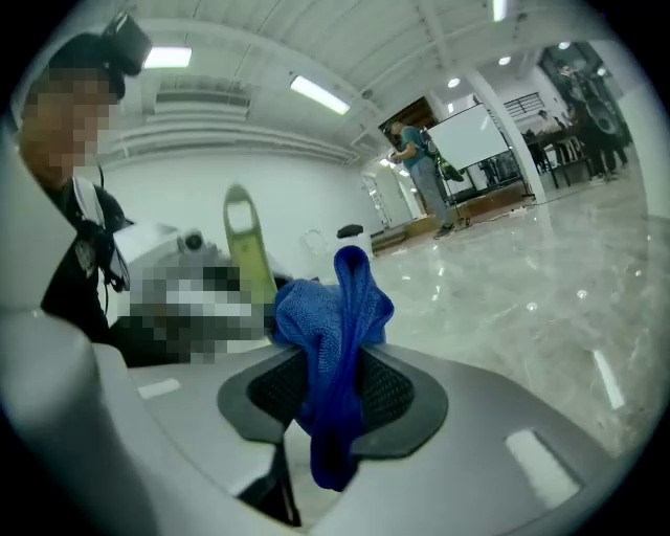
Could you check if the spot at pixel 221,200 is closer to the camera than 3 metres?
yep

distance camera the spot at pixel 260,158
2.2 metres

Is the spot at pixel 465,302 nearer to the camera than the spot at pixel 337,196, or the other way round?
the spot at pixel 465,302

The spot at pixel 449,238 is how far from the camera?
1.5 metres

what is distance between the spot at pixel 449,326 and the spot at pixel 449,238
1.5 metres

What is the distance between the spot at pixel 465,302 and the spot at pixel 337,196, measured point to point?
3.4 metres

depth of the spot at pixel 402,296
0.8 metres

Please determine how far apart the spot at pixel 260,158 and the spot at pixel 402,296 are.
2.9 metres

